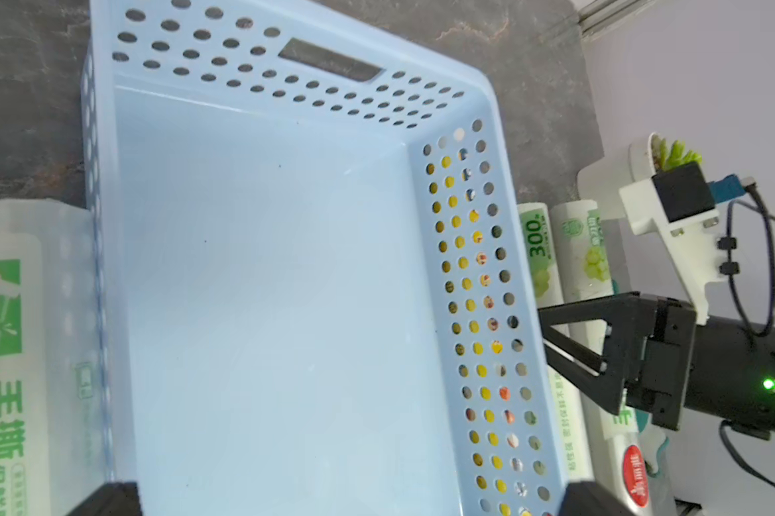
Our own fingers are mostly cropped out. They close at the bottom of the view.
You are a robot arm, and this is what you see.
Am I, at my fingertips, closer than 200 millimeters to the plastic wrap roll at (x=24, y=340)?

Yes.

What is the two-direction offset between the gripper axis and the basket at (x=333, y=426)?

Left: 4 millimeters and down: 127 millimeters.

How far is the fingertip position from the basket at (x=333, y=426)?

About 189 millimeters.

